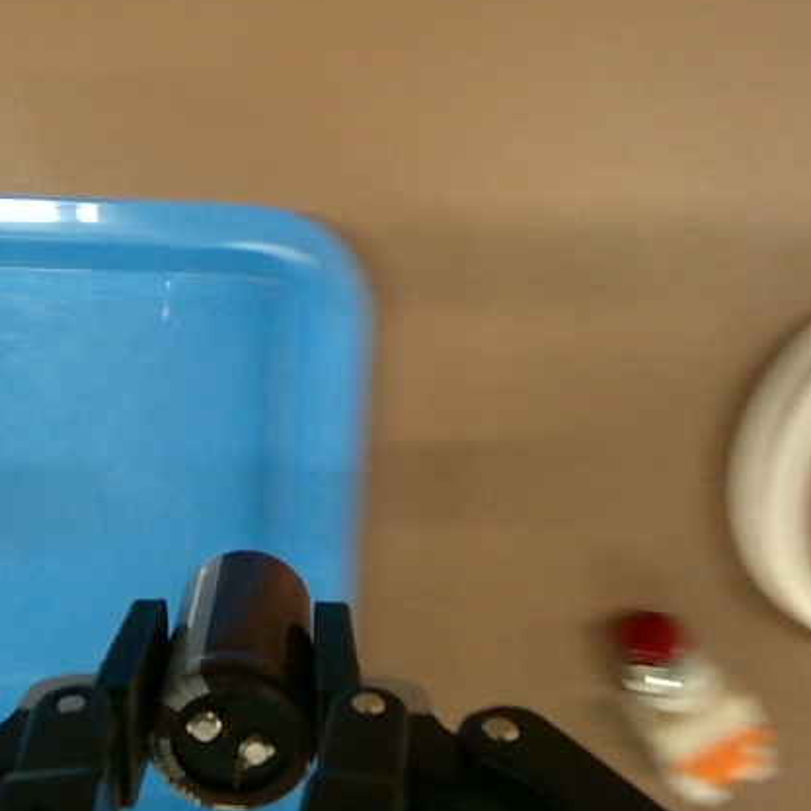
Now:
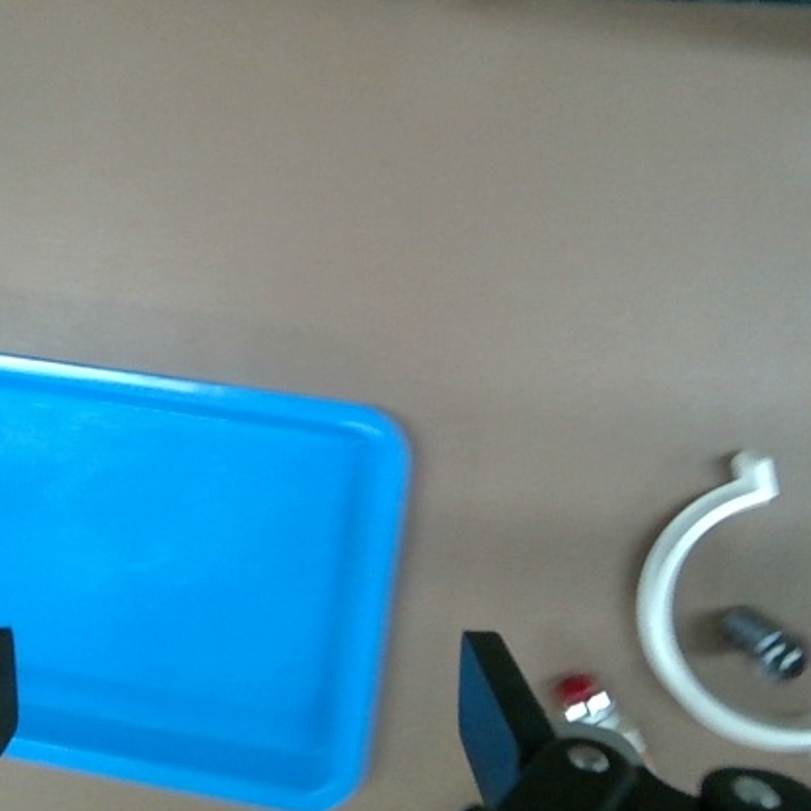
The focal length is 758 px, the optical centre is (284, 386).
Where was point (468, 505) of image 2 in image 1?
[467, 367]
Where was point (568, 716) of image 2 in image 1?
[643, 675]
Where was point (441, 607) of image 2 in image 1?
[433, 536]
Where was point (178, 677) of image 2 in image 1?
hidden
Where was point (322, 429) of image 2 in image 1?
[202, 262]
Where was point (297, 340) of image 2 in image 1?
[134, 97]
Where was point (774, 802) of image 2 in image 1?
on the gripper
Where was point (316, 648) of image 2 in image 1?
hidden
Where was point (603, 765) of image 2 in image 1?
on the gripper
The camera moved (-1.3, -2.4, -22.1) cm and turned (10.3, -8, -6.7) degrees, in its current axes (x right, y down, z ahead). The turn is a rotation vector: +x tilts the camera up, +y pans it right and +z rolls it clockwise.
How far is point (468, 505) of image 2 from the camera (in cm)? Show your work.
Same point in image 1: (467, 367)
Lens distortion: small
Without the rotation = (467, 367) rotated by (-10.3, 8, 6.7) degrees = (580, 536)
Shift in x = 580 - 468 = 112 px
Pixels from centre = 580 - 284 = 296 px
Depth = (focal length · move right - pixels from centre · move ahead) / shift = (758 · (-1.3) - 296 · (-22.1)) / 112 = (-985.4 - (-6541.6)) / 112 = 5556.2 / 112 = 49.6 cm
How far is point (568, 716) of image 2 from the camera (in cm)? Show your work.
Same point in image 1: (643, 675)
Lens distortion: small
Without the rotation = (643, 675) rotated by (-10.3, 8, 6.7) degrees = (776, 935)
Shift in y = 935 - 716 = 219 px
Pixels from centre = 935 - 386 = 549 px
Depth = (focal length · move down - pixels from centre · move ahead) / shift = (758 · (-2.4) - 549 · (-22.1)) / 219 = (-1819.2 - (-12132.9)) / 219 = 10313.7 / 219 = 47.1 cm
